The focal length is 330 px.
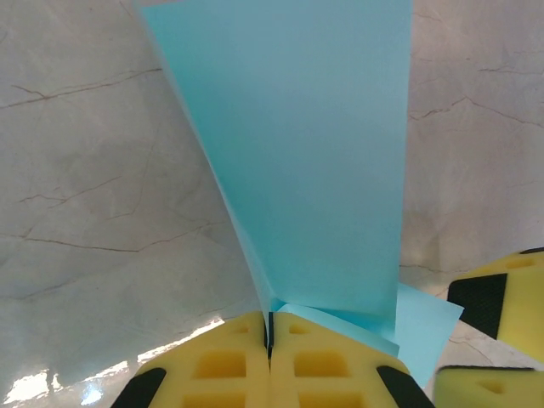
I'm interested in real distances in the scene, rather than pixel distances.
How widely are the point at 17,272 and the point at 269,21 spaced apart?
0.361 ft

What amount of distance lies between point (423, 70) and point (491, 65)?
0.149 ft

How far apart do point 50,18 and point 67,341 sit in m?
0.093

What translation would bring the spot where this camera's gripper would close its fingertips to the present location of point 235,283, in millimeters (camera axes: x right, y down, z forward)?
(-12, -7, 26)

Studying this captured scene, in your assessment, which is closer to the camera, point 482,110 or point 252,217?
point 252,217

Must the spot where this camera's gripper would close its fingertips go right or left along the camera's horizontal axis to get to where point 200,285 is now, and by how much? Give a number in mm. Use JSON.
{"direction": "left", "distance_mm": 24}

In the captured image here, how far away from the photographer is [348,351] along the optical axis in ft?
0.223

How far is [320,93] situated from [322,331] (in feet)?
0.280

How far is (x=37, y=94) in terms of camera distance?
0.092 metres

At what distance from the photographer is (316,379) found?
0.193ft

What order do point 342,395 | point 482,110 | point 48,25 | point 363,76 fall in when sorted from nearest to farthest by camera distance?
point 342,395 < point 48,25 < point 363,76 < point 482,110

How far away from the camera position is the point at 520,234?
18.1 centimetres

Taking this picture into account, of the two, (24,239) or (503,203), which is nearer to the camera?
(24,239)

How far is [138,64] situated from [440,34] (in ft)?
0.424

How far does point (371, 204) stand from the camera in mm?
137

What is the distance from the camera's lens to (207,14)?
105mm

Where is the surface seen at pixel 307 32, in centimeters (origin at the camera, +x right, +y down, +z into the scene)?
(1.4, -6.2, 11.9)

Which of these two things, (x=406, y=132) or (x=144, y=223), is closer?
(x=144, y=223)

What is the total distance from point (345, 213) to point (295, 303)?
4.0 cm

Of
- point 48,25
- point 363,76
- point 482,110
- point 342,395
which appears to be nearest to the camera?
point 342,395

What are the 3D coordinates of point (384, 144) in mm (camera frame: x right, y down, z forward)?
(49, -25, 138)

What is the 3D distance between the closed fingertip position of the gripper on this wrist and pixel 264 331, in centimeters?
1.7

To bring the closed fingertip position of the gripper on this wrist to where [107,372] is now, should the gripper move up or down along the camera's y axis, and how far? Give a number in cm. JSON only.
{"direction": "down", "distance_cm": 1.8}

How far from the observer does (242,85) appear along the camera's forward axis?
4.39 inches

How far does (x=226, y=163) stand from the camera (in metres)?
0.113

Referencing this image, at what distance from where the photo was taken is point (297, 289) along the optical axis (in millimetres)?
127

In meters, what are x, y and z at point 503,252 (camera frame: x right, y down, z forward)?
(0.127, 0.026, 0.177)
